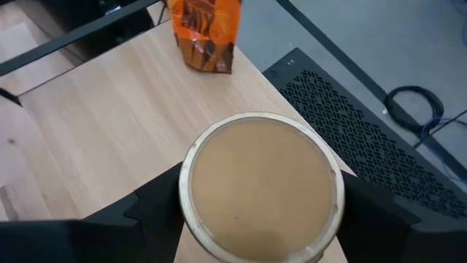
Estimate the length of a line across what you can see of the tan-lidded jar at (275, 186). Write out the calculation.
True size ~ 5.9 cm
Endpoints: (179, 188), (343, 186)
Apparent size = sqrt((343 - 179)**2 + (188 - 186)**2) = 164 px
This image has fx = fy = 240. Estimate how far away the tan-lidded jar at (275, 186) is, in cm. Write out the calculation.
Distance from the camera = focal length * true size / apparent size = 240 * 5.9 / 164 = 8.6 cm
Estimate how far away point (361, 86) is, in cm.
129.3
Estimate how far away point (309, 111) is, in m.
0.580
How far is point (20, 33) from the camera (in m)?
0.410
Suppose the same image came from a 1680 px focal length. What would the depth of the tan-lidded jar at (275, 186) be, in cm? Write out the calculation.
Distance from the camera = focal length * true size / apparent size = 1680 * 5.9 / 164 = 60.4 cm
